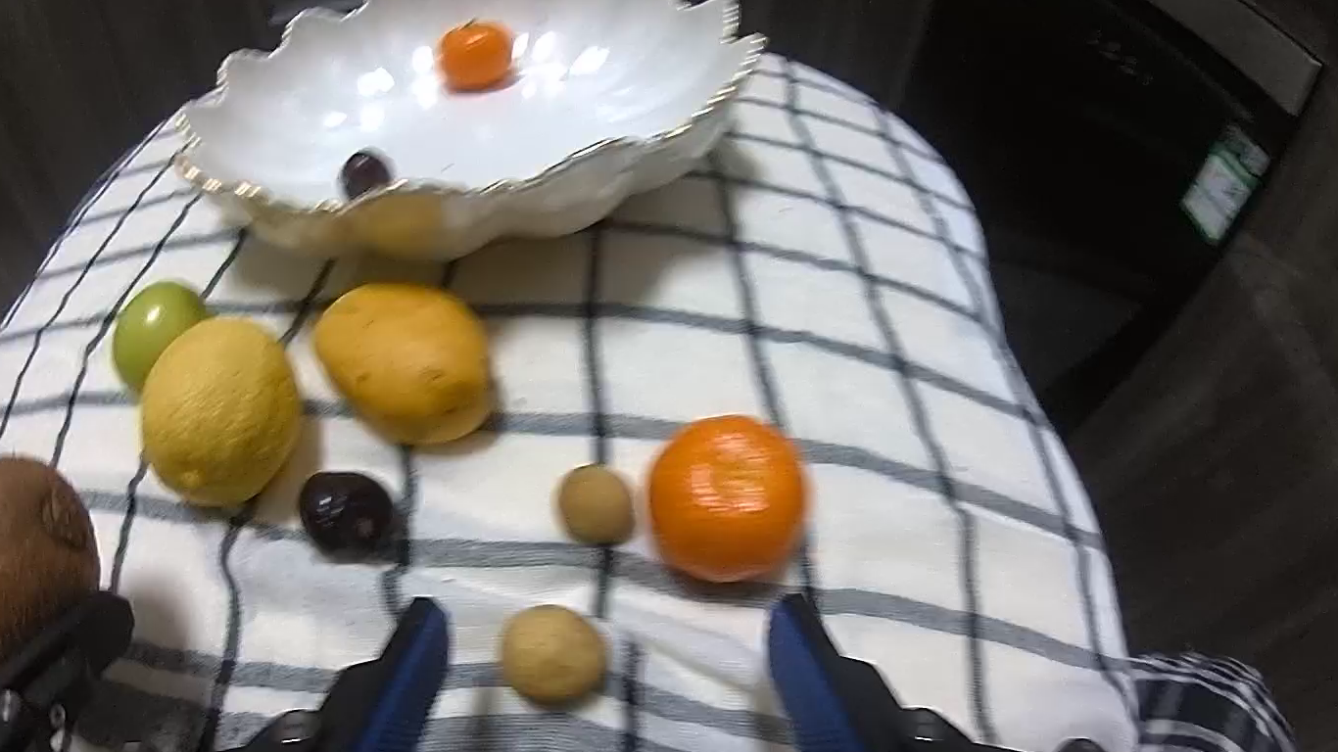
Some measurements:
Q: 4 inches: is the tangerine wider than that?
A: no
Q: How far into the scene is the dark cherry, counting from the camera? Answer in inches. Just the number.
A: 9.3
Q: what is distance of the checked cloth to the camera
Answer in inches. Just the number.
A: 9.0
